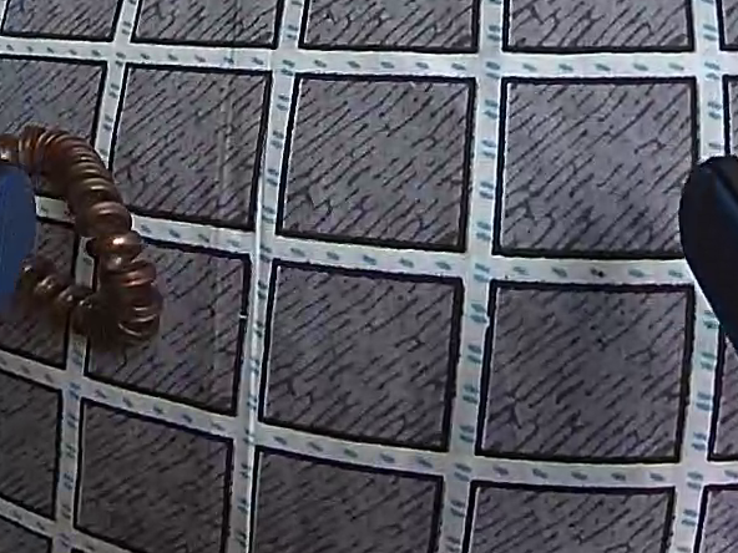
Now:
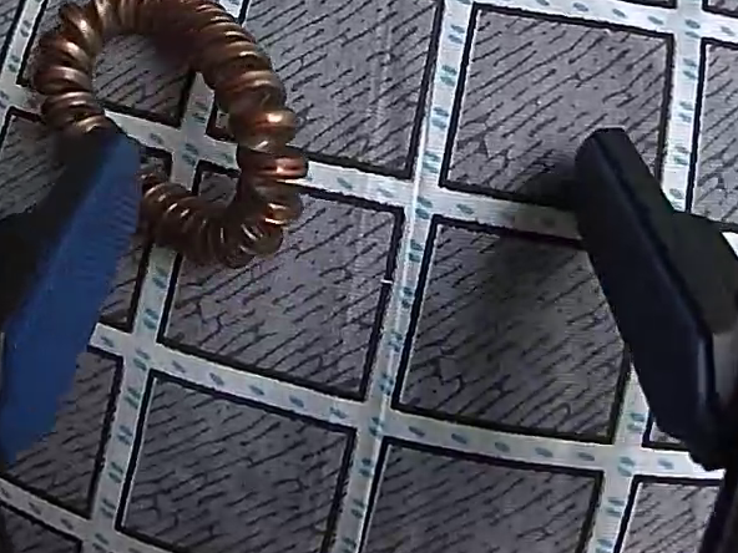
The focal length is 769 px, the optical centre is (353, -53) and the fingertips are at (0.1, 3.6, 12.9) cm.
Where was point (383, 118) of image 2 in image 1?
[228, 181]
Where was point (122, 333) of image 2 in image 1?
[59, 370]
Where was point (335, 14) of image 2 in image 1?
[189, 97]
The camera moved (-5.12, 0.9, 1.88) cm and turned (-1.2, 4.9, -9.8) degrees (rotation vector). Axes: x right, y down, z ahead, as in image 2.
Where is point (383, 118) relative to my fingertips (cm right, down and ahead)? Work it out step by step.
Same point in image 1: (228, 181)
Lens distortion: small
Without the rotation = (228, 181) rotated by (1.2, -4.9, 9.8) degrees = (123, 137)
Disparity in x = 123 - 383 = -260 px
Pixels from centre = 123 - 353 = -230 px
Depth = (focal length * move right - pixels from centre * move ahead) / disparity = (769 * (-5.12) - (-230) * 1.88) / (-260) = (-3937.28 - (-432.4)) / (-260) = -3504.88 / (-260) = 13.5 cm
Right of the camera = (x - centre x) * depth / focal length = (383 - 353) * 13.5 / 769 = 0.5 cm
Down from the camera = (y - centre y) * depth / focal length = (118 - (-53)) * 13.5 / 769 = 3.0 cm
Offset = (right, down, depth) - fingertips = (0.5, 3.0, 13.5) - (0.1, 3.6, 12.9) = (0.4, -0.6, 0.6) cm
Between the fingers? maybe
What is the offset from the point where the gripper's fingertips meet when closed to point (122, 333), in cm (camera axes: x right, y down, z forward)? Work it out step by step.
Same point in image 1: (59, 370)
Lens distortion: too large to triangulate
Depth ~ 11.9 cm
Right of the camera ~ -4.1 cm
Down from the camera ~ 6.8 cm
Offset = (right, down, depth) - fingertips = (-4.1, 6.8, 11.9) - (0.1, 3.6, 12.9) = (-4.2, 3.2, -1.0) cm
Between the fingers? no
